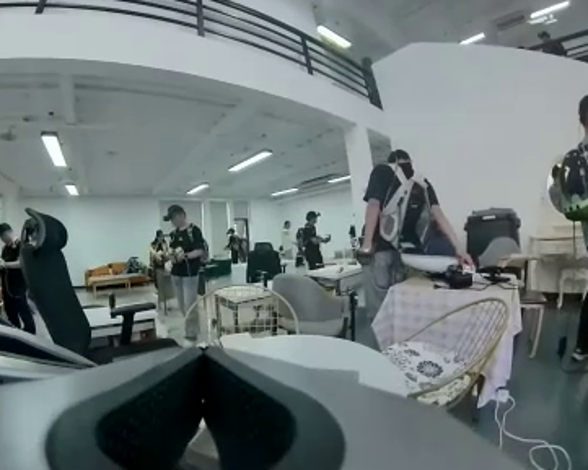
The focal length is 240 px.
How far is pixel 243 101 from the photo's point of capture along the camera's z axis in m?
2.503

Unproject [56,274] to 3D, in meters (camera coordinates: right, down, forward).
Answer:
(-0.886, 0.164, 0.643)

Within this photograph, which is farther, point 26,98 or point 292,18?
point 292,18

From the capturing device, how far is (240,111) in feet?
8.693

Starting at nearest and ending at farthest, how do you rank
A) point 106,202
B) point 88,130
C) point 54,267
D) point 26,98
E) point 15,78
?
1. point 54,267
2. point 15,78
3. point 26,98
4. point 88,130
5. point 106,202

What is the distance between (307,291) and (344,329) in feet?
1.113

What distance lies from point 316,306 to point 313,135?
11.311 ft

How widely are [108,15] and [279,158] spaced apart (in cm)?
390.8

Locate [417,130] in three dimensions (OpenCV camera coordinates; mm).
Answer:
(1872, -1467, 3521)

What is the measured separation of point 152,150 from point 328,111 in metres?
2.780

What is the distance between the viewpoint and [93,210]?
167.41 inches

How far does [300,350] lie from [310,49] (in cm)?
367.7

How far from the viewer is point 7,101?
117.3 cm

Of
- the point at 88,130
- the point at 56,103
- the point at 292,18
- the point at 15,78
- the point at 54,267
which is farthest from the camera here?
the point at 292,18

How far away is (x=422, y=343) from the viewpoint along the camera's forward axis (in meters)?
1.004

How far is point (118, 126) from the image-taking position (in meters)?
2.415

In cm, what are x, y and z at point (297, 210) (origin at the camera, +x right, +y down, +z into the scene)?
(9.1, -60.8, 628.5)

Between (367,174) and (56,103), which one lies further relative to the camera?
(367,174)

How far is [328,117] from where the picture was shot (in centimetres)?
293.5

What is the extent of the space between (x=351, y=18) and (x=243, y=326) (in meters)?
5.867

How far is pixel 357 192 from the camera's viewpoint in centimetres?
335.7

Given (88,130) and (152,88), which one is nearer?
(152,88)

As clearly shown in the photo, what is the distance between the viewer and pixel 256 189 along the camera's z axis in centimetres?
570.8
